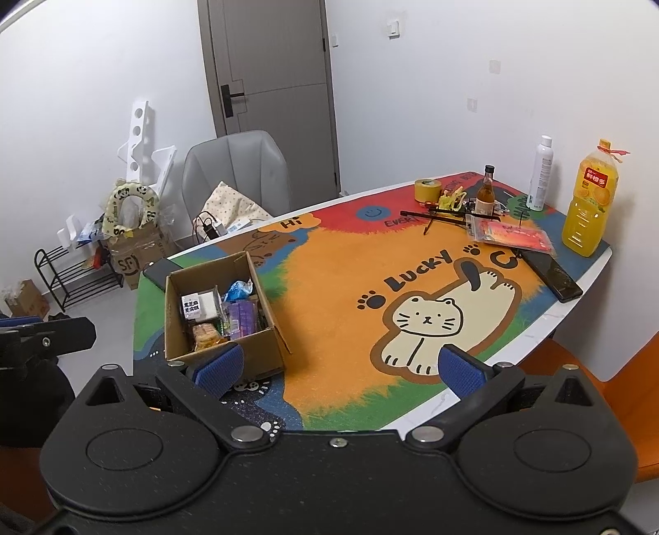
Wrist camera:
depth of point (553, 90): 0.66 metres
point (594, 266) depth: 0.57 metres
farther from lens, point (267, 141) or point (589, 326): Point (267, 141)
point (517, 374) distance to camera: 0.08 metres
